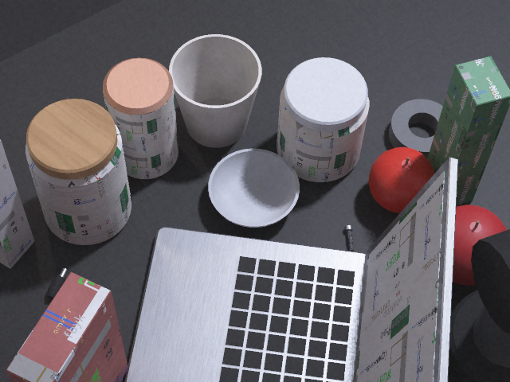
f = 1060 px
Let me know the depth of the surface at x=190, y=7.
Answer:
The depth is 119.2 centimetres.
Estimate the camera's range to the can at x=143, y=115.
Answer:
Looks like 97.3 centimetres.
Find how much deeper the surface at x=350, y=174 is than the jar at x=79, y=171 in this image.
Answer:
By about 16.1 centimetres.
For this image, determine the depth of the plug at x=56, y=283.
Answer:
Close to 99.7 centimetres.
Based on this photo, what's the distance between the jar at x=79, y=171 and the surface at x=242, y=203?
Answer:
Around 19.8 centimetres.
